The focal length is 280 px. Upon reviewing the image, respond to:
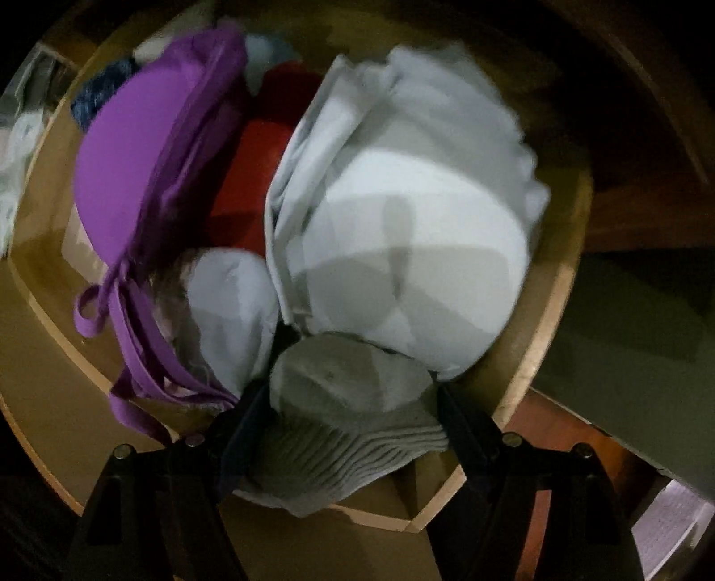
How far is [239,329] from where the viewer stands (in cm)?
10.9

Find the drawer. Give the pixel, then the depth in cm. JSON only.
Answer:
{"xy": [554, 322], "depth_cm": 9.7}

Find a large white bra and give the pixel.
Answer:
(402, 250)

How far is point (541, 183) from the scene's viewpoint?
13.1 centimetres

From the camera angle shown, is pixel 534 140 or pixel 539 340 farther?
pixel 534 140

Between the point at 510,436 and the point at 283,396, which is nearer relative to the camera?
the point at 510,436

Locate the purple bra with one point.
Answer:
(130, 179)

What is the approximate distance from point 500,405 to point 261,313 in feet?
0.365

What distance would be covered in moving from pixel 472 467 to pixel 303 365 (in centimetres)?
6.9

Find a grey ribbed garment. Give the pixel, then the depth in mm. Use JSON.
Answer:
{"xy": [349, 416], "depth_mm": 93}

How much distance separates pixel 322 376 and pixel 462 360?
6.2cm

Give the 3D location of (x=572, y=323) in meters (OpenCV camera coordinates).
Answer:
(0.232, 0.016, 0.221)

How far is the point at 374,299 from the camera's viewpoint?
105 mm

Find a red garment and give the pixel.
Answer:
[250, 179]

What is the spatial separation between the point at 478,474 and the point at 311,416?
0.201 feet

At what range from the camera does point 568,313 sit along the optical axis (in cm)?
23.2

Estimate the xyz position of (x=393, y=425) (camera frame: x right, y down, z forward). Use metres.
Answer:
(0.015, 0.043, 0.094)

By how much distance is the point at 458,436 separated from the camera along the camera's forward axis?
0.087m

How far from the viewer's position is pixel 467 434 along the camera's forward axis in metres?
0.080

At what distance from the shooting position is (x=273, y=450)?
91mm

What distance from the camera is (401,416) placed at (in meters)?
0.096

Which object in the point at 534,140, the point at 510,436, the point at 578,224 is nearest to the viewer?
the point at 510,436
